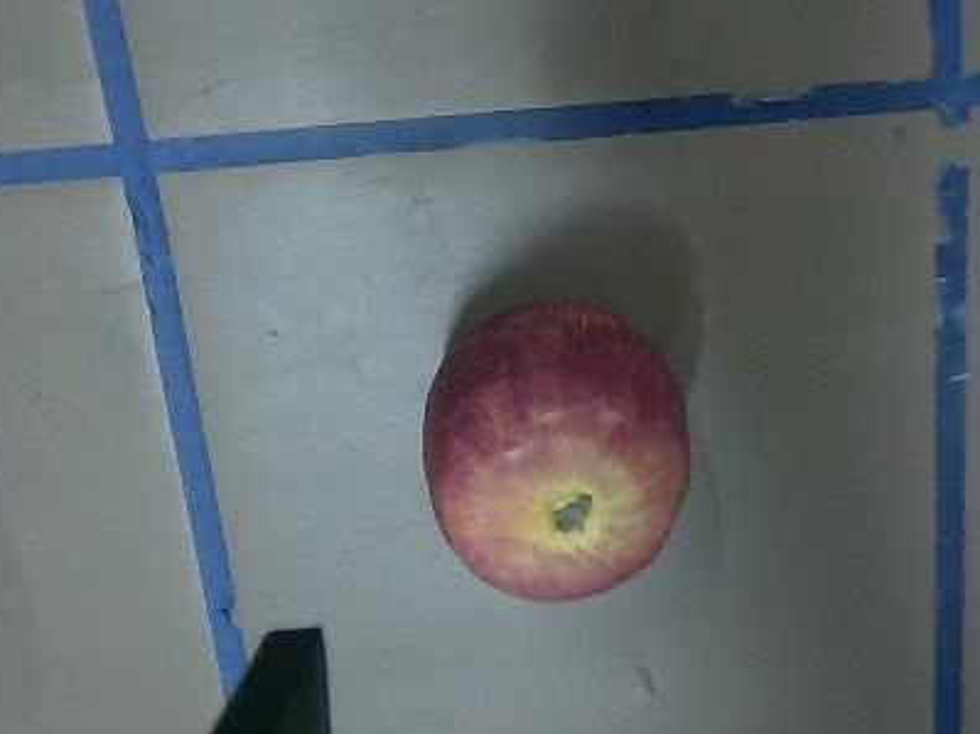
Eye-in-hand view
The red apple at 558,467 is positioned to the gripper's left.
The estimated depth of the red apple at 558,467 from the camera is 29.0 cm.
